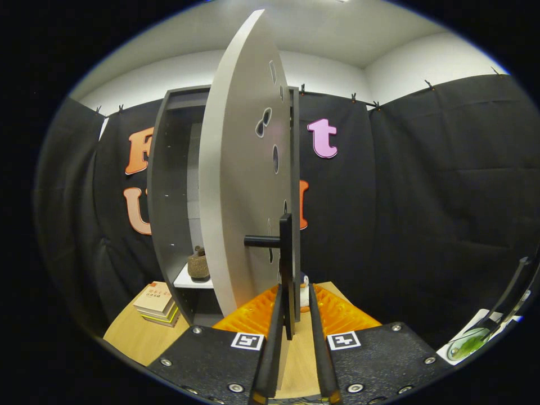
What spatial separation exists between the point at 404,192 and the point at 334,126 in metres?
0.612

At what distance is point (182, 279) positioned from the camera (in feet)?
1.432

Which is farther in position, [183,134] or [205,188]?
[183,134]

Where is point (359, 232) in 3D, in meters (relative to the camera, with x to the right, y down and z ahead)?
(0.539, 0.205, 1.015)

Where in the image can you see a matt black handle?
[284,253]

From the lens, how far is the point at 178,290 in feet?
1.419

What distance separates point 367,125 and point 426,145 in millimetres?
453

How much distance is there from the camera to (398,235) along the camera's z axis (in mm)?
869

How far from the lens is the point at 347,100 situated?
1.011m

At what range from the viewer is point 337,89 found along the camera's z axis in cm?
131.0

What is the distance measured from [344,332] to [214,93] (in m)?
0.181

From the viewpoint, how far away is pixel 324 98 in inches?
39.13

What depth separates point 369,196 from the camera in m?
1.016

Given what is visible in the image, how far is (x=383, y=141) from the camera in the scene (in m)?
0.973

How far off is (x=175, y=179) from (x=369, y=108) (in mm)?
1332

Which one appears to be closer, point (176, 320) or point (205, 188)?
point (205, 188)

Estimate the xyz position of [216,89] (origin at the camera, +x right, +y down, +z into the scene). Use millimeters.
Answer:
(-40, -89, 100)
